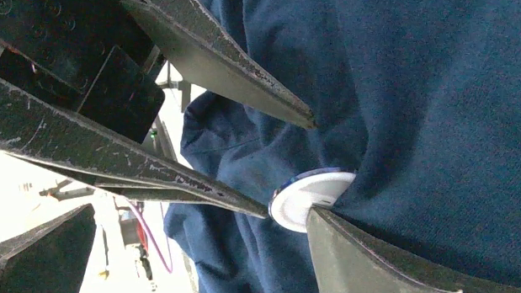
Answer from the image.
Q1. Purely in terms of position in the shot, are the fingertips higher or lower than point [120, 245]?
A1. The fingertips are higher in the shot.

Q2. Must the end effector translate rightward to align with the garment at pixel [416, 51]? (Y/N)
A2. Y

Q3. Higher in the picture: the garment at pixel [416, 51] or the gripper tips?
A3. In the picture, the garment at pixel [416, 51] appears higher than the gripper tips.

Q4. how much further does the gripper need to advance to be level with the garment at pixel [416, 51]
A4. 22 millimeters in the pointing direction.

